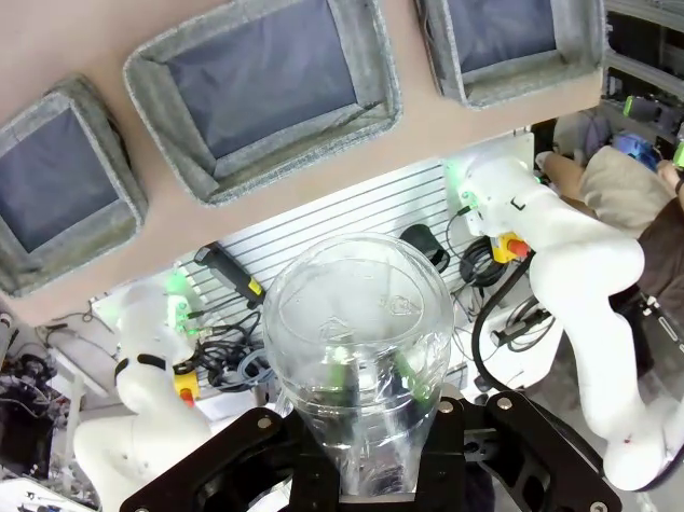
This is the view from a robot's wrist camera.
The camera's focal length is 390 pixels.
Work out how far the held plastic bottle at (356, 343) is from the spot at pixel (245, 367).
Roughly 0.911 m.
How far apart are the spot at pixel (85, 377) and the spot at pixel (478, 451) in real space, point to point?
Roughly 2.390 m.
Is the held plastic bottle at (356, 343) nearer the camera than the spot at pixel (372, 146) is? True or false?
True.
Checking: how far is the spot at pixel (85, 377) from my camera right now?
Roughly 1.836 m.
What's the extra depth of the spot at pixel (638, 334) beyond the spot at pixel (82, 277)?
Roughly 1.566 m.
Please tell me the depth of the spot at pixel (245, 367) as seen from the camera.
Roughly 0.943 m.
